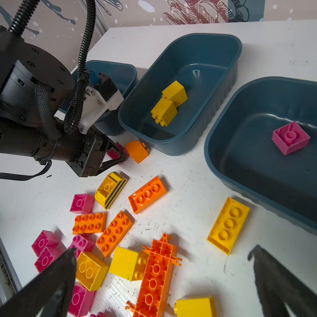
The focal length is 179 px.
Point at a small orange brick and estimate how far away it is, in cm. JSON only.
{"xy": [137, 150], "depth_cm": 33.3}
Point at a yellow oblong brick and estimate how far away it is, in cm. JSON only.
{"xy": [228, 224], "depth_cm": 23.8}
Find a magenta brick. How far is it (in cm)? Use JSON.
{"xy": [291, 138], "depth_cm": 25.6}
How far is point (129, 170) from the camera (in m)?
0.36
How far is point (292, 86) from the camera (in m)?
0.24
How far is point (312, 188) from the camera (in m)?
0.23
